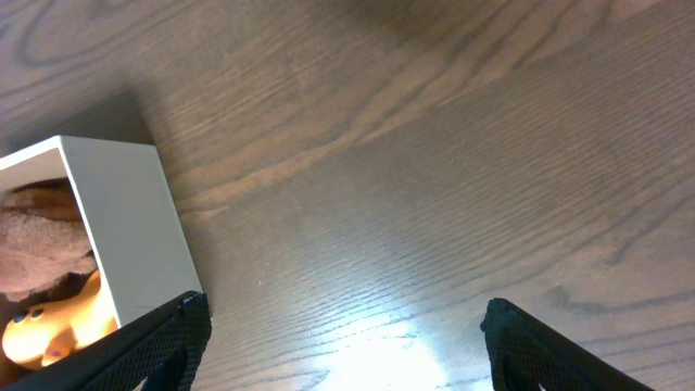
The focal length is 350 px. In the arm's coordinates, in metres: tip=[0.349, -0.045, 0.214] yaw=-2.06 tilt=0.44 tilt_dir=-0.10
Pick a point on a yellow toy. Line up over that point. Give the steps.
Yellow toy: at (54, 329)
Where the gripper would land: (389, 228)
Gap right in the picture ≈ -0.285 m
Gap up in the picture ≈ -0.092 m
Picture right, in the arm's axes = (cos(yaw), sin(yaw)) = (cos(-2.06), sin(-2.06)) = (-0.470, -0.883)
Picture up, in the arm's axes = (-sin(yaw), cos(yaw)) = (0.883, -0.470)
Move = gap right × picture right + gap up × picture up = -0.285 × (-0.470, -0.883) + (-0.092) × (0.883, -0.470) = (0.053, 0.295) m
Goal = tip + move = (0.349, -0.045) + (0.053, 0.295) = (0.402, 0.250) m
Length of the move = √(0.053² + 0.295²) = 0.300 m
Lined up to begin with (within 0.02 m)? 0.300 ≥ 0.02, so no
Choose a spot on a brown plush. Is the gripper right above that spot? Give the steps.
Brown plush: at (45, 239)
Where the gripper would land: (389, 228)
Gap right in the picture ≈ -0.296 m
Gap up in the picture ≈ -0.012 m
Picture right, in the arm's axes = (cos(yaw), sin(yaw)) = (cos(-2.06), sin(-2.06)) = (-0.470, -0.883)
Picture up, in the arm's axes = (-sin(yaw), cos(yaw)) = (0.883, -0.470)
Move = gap right × picture right + gap up × picture up = -0.296 × (-0.470, -0.883) + (-0.012) × (0.883, -0.470) = (0.129, 0.267) m
Goal = tip + move = (0.349, -0.045) + (0.129, 0.267) = (0.478, 0.222) m
Length of the move = √(0.129² + 0.267²) = 0.297 m
Lined up (within 0.02 m)? 0.297 ≥ 0.02, so no
